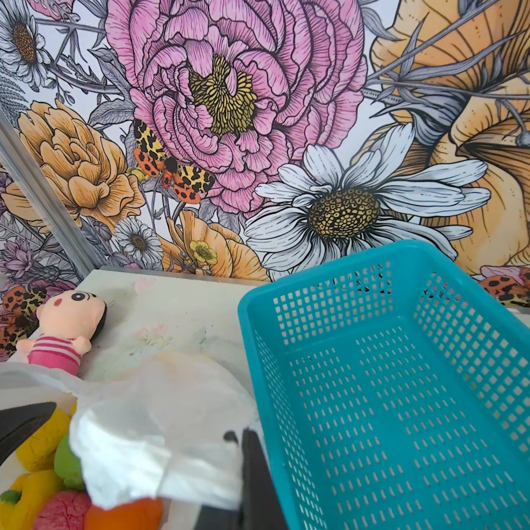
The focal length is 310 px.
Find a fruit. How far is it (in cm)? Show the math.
Pixel: (59, 510)
Opposite edges: (41, 510), (87, 510)
Size in pixels = 87 - 41 = 46 px
Physical size ≈ 5.5 cm
Distance = focal length × physical size / size in pixels = 310 × 5.5 / 46 = 37.1 cm
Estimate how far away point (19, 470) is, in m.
0.416
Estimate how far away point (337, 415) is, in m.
0.374
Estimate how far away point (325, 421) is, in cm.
37.3
